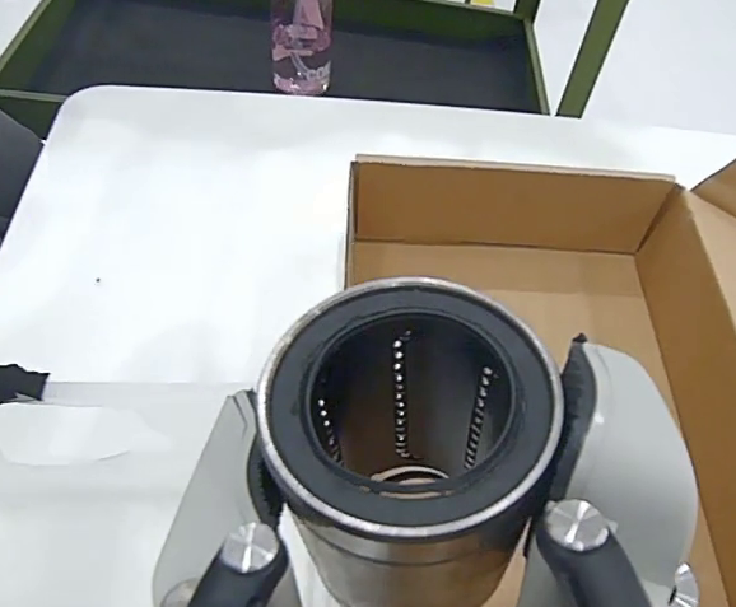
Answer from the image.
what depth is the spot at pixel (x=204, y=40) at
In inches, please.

Somewhere near 36.1 inches.

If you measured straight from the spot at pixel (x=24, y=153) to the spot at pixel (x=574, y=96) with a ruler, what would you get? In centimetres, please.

Close to 52.7 centimetres.

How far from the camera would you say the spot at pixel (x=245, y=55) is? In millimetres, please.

Roughly 904 millimetres.

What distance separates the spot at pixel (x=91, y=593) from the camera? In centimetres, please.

Around 29.2 centimetres.

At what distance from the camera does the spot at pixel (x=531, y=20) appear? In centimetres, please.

It's about 93.9 centimetres away.

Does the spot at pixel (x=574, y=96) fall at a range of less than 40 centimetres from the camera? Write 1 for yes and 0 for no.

0

